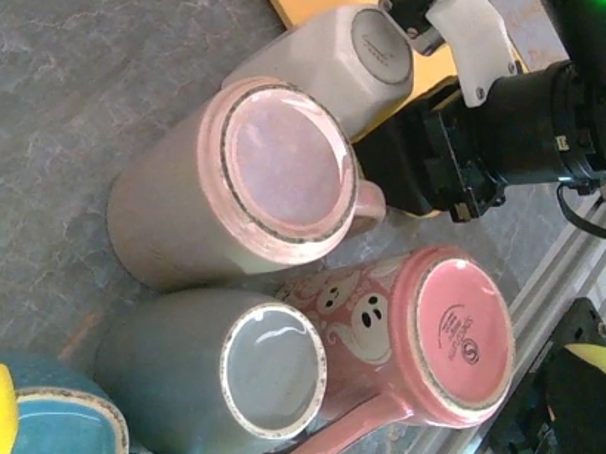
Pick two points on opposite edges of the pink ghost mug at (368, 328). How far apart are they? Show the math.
True size ≈ 7.8 cm
Edges: (352, 268), (395, 421)
Apparent size = √((395 - 352)² + (421 - 268)²) = 159 px
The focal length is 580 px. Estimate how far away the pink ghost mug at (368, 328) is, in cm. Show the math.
Depth = focal length × true size / apparent size = 580 × 7.8 / 159 = 28.5 cm
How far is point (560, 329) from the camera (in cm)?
50.8
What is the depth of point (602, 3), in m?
0.212
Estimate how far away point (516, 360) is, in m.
0.468
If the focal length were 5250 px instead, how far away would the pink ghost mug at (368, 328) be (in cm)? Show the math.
Depth = focal length × true size / apparent size = 5250 × 7.8 / 159 = 257.5 cm
